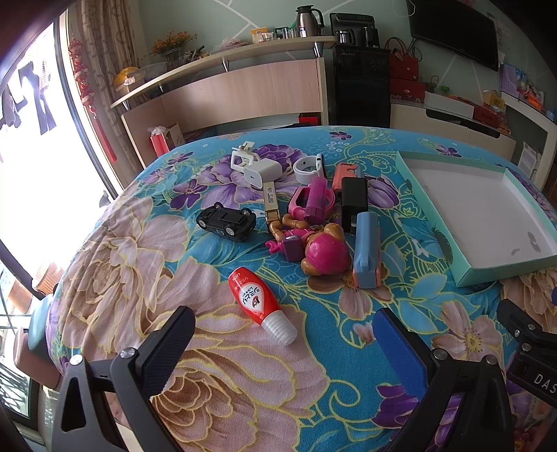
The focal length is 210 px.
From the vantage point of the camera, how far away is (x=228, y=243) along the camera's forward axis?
229 millimetres

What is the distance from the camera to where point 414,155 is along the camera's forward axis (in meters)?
0.28

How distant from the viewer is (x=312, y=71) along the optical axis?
102.6 centimetres

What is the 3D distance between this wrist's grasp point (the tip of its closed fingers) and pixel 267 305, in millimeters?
28

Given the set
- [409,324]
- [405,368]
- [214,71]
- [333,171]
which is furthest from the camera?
[214,71]

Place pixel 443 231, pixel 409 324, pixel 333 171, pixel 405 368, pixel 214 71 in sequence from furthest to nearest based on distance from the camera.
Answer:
pixel 214 71 → pixel 333 171 → pixel 443 231 → pixel 409 324 → pixel 405 368

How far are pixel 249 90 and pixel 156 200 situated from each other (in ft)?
4.29

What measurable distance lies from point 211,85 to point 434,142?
4.810 feet

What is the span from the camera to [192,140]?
1346 millimetres

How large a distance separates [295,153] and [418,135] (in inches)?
11.96

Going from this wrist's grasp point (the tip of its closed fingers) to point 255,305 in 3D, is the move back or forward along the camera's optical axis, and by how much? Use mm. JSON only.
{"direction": "forward", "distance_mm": 26}

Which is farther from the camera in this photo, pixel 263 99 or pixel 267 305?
pixel 263 99

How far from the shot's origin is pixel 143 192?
337mm

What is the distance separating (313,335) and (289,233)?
94 millimetres

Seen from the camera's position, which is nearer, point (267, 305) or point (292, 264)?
point (267, 305)

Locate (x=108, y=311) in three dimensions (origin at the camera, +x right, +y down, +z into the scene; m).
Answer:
(-0.208, 0.079, 0.183)

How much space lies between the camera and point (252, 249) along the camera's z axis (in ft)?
0.71

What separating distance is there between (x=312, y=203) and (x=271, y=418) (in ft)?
0.65

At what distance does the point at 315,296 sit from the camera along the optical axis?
173 millimetres

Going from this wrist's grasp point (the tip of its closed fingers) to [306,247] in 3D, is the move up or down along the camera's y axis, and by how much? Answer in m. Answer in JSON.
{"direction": "up", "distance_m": 0.033}

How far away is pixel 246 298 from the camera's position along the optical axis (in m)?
0.16

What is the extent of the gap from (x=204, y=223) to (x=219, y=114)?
1.50 meters

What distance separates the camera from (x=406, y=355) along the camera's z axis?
0.07 meters

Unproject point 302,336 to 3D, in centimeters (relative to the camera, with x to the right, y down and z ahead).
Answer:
(1.5, 7.0, 15.2)

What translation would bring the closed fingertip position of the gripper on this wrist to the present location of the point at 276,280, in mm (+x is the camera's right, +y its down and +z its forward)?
(-5, -3, 57)

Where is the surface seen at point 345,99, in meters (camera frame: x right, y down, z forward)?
(0.375, -0.869, 1.018)
